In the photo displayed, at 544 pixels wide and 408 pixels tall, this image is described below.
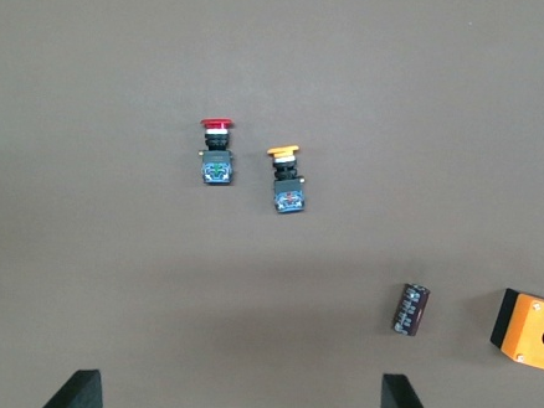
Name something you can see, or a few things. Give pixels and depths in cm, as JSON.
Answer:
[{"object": "red button", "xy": [215, 151], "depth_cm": 58.3}]

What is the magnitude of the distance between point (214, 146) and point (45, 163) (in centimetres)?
21.9

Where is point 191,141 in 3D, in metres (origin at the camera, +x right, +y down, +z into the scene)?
(-0.101, -0.078, 0.609)

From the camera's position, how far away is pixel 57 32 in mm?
598

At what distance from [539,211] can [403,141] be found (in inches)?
7.90

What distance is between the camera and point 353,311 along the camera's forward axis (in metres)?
0.625

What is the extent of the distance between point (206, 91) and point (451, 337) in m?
0.451

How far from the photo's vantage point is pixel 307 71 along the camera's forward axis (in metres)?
0.601

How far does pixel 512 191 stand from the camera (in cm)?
61.2

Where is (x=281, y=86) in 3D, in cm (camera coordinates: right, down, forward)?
(1.2, -14.7, 60.3)

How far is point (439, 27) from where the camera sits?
596mm

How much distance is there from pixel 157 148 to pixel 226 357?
0.942 feet

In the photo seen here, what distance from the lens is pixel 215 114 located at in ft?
1.987

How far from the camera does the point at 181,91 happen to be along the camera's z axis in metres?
0.604

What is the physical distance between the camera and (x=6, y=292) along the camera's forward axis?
624 millimetres
